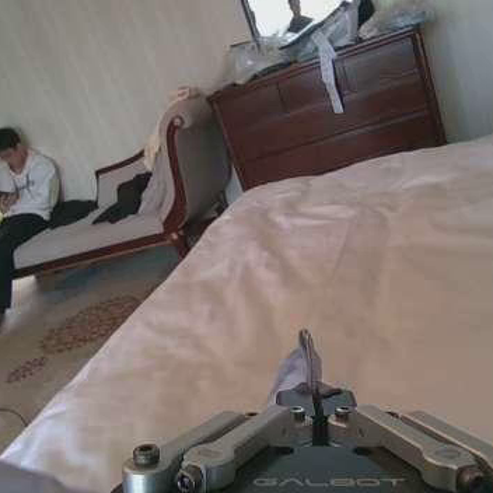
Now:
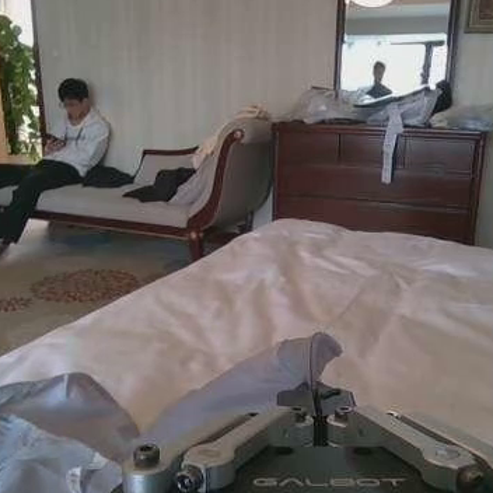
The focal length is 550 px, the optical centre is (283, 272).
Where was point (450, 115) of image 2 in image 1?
[377, 21]
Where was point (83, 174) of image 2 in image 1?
[47, 217]
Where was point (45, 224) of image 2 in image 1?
[31, 279]
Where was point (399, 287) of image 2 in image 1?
[385, 218]
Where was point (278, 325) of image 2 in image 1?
[275, 305]
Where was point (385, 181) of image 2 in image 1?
[338, 111]
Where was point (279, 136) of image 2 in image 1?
[218, 107]
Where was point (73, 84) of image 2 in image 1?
[1, 134]
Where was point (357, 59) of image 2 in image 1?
[268, 0]
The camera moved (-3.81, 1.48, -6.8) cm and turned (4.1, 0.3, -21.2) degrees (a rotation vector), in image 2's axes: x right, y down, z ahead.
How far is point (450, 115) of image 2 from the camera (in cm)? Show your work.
In image 1: (377, 21)
Lens distortion: small
Without the rotation = (377, 21) rotated by (-4.1, -0.3, 21.2) degrees = (447, 115)
Parallax in x = 447 − 450 = -3 px, too small to triangulate
Estimated depth ≈ 287.5 cm
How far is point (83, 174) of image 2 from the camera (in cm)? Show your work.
In image 1: (47, 217)
Lens distortion: small
Without the rotation = (47, 217) rotated by (-4.1, -0.3, 21.2) degrees = (74, 174)
Parallax in x = 74 − 83 = -9 px, too small to triangulate
Estimated depth ≈ 403.0 cm
